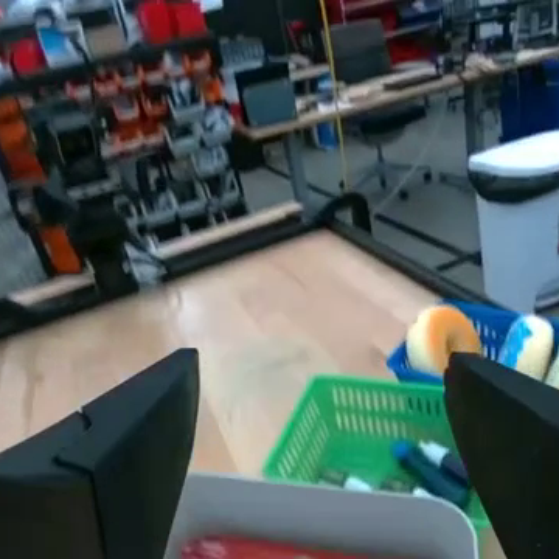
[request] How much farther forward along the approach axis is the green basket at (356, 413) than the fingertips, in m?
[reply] Around 0.258 meters forward.
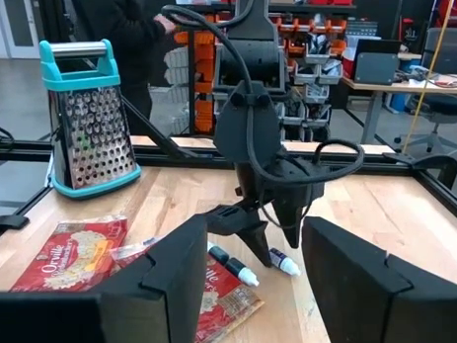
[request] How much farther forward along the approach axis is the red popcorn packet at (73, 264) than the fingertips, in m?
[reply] Around 0.239 meters forward.
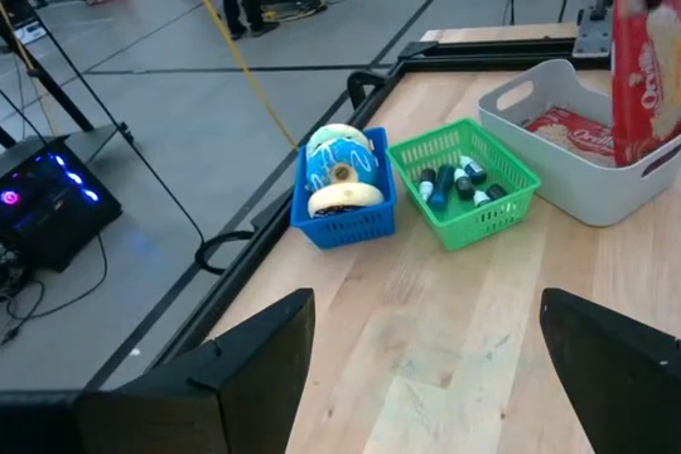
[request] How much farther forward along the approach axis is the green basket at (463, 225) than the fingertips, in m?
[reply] Around 0.275 meters forward.
